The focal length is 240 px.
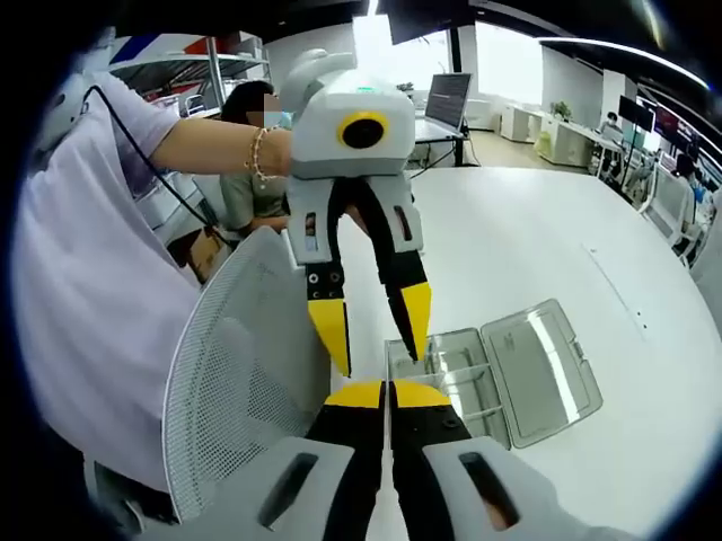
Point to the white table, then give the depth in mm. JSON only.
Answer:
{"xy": [542, 259], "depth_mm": 405}

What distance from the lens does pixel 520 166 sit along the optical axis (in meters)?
2.578

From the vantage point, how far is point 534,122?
298.1 cm

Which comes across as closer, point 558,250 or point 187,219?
point 558,250

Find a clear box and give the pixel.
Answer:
(451, 378)

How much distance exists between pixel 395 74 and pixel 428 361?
451.7cm

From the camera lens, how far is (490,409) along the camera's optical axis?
0.199m

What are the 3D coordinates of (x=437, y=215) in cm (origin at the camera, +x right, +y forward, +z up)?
(13.8, 53.8, 13.8)

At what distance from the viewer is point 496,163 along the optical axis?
2.608 metres

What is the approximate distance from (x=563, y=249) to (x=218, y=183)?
4.272ft

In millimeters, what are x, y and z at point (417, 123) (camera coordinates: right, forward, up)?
(173, 886, 665)

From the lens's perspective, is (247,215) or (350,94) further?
(247,215)

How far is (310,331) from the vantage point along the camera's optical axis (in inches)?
13.56

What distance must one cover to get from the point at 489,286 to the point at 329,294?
0.325m

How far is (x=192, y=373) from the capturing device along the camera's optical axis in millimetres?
169

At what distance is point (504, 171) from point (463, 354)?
740 millimetres

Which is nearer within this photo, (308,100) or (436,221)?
(308,100)

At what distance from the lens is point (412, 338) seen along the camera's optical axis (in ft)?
0.467

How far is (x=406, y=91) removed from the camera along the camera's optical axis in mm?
2190
